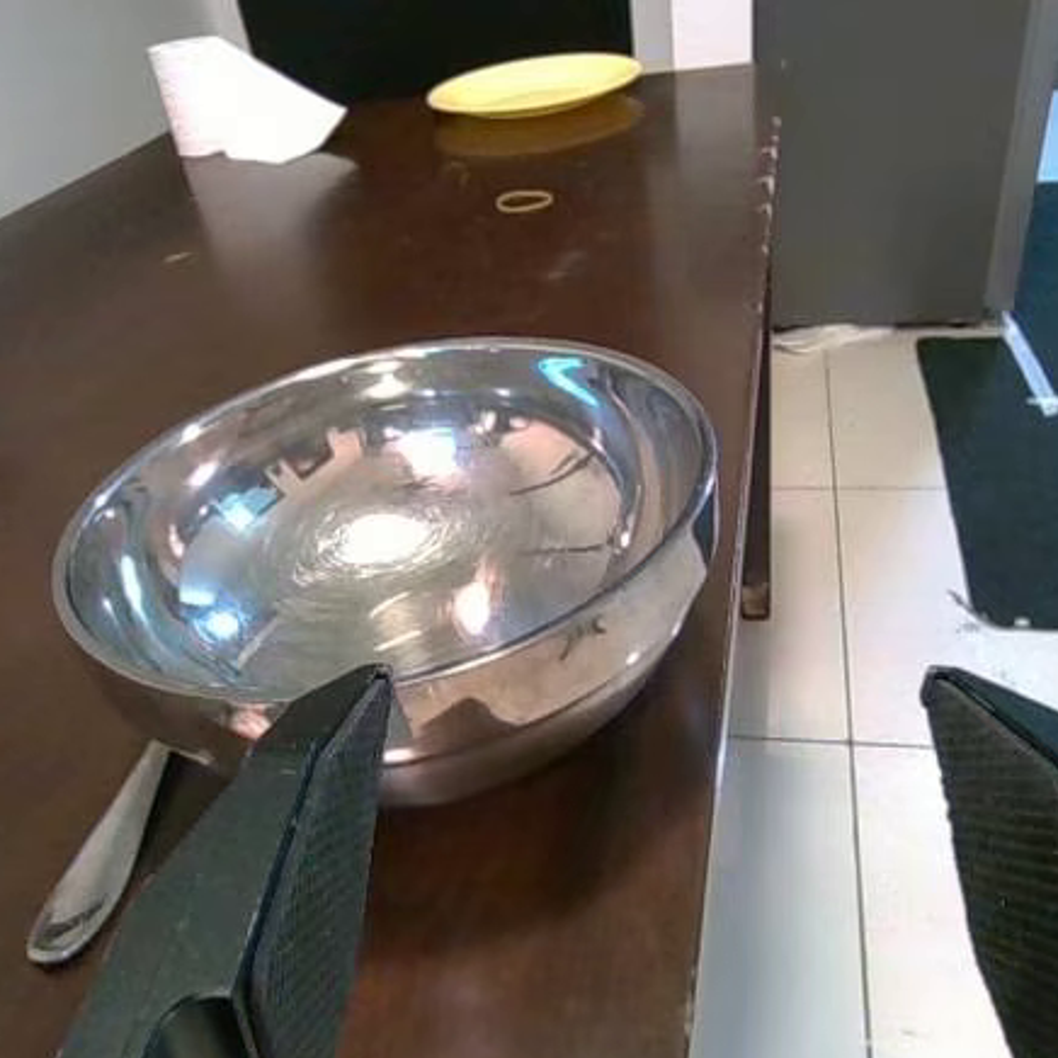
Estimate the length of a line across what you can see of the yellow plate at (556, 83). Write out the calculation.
Actual span ≈ 20.3 cm
Edge pixels: (428, 105), (641, 69)
Span in pixels = √((641 − 428)² + (105 − 69)²) = 216 px
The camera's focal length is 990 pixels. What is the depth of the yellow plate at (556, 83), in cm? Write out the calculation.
Distance from the camera = focal length × actual span ÷ span in pixels = 990 × 20.3 ÷ 216 = 93.0 cm
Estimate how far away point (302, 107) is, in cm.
91.8
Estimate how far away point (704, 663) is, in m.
0.28
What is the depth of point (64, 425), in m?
0.48
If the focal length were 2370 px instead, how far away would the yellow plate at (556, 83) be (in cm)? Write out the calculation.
Distance from the camera = focal length × actual span ÷ span in pixels = 2370 × 20.3 ÷ 216 = 222.7 cm
